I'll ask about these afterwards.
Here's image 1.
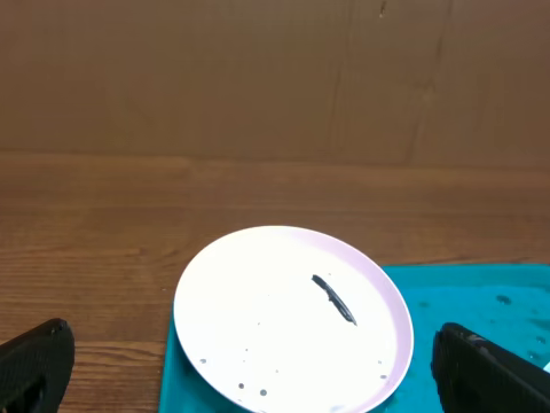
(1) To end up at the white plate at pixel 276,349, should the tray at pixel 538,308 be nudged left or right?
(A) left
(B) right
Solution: A
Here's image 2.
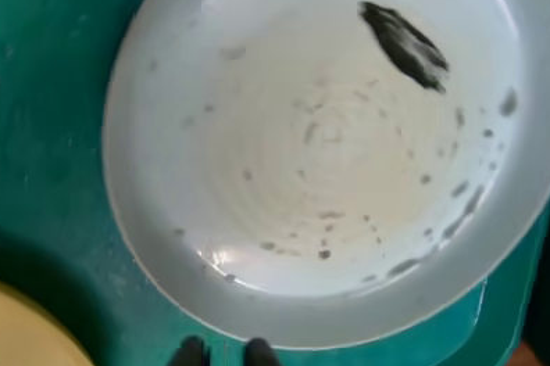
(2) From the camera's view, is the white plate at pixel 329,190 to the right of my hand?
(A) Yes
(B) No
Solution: A
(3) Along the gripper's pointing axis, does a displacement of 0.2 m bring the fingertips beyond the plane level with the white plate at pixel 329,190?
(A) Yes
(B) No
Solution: A
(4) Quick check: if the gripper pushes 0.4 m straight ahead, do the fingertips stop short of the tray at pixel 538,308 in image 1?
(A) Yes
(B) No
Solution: B
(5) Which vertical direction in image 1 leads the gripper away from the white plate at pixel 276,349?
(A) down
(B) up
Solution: B
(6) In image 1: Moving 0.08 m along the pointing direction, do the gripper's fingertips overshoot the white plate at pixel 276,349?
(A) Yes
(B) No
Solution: B
